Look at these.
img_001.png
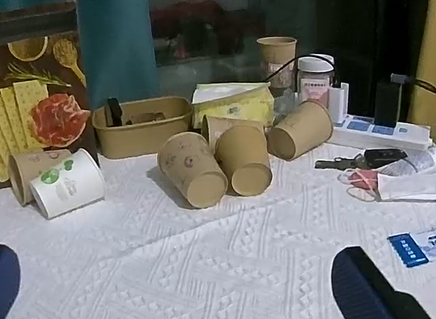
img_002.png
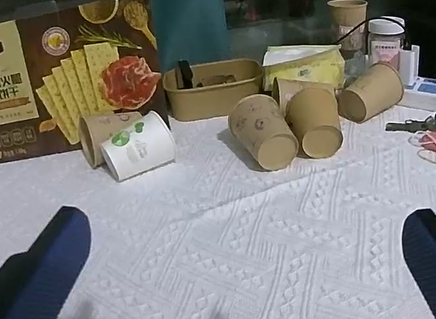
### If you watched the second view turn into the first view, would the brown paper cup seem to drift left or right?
left

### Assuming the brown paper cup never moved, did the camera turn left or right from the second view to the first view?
right

